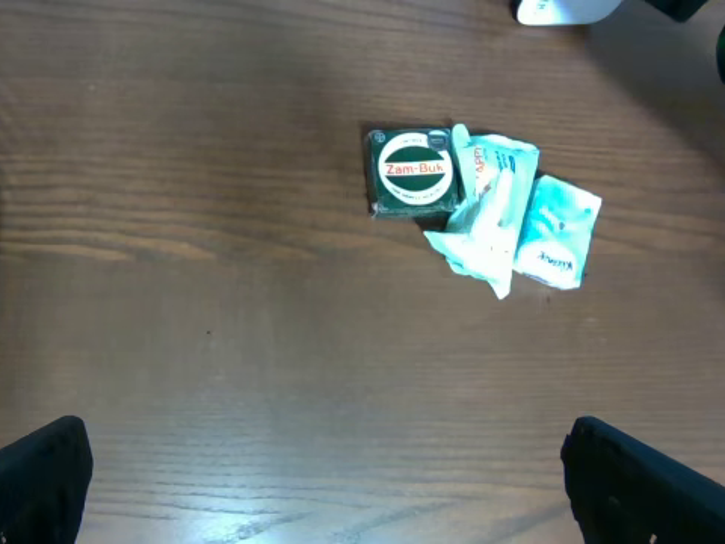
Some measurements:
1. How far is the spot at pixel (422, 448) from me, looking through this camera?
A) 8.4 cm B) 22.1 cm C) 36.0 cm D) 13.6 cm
C
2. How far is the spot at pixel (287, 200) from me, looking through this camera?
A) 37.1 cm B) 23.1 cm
A
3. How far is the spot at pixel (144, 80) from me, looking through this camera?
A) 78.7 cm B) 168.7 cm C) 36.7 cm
C
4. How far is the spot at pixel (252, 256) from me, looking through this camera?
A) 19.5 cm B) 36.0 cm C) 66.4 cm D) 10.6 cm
B
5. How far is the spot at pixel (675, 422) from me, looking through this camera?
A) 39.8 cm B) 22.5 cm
A
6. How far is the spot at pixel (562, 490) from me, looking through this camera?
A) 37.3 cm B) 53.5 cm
A
